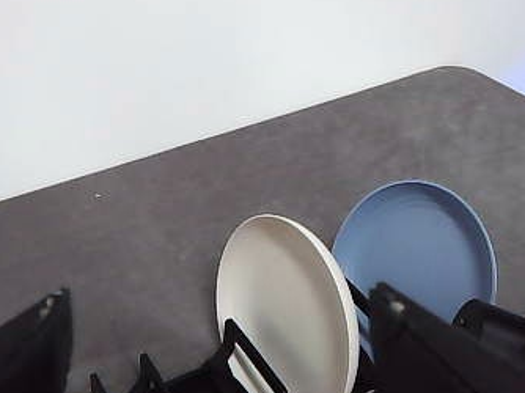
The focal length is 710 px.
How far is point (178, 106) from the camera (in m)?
1.05
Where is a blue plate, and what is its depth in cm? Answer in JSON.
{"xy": [411, 236], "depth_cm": 74.0}
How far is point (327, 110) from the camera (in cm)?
116.1
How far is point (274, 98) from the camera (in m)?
1.13
